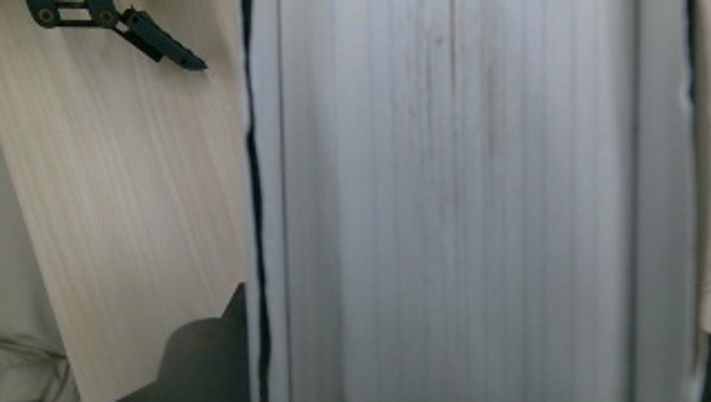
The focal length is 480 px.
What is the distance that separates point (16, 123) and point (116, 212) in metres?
0.07

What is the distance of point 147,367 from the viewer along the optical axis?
25.7cm

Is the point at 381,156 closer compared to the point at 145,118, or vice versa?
the point at 381,156

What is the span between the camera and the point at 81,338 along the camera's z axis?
0.850 ft

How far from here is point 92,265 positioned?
0.853ft

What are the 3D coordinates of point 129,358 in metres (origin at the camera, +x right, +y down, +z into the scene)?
(-0.121, 0.085, 0.257)

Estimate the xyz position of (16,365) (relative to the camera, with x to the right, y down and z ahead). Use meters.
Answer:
(-0.241, 0.117, 0.341)

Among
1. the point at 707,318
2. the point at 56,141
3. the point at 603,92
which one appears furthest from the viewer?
the point at 56,141

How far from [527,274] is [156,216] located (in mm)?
238

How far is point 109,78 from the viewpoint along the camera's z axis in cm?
26.3

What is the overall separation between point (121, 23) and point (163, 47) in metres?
0.02

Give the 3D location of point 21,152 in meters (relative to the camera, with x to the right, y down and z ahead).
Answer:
(-0.180, -0.026, 0.264)

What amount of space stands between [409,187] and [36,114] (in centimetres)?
27.5

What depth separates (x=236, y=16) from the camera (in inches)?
10.21

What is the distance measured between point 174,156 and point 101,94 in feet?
0.17

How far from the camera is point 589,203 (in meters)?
0.06

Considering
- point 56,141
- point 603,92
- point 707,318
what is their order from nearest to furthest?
point 603,92 < point 707,318 < point 56,141

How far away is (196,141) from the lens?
0.26 metres

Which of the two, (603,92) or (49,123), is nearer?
(603,92)

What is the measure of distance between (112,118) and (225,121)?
61 millimetres

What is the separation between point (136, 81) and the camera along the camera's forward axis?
26.2 centimetres

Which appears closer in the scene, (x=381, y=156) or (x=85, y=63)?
(x=381, y=156)

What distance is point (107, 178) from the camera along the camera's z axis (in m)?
0.26
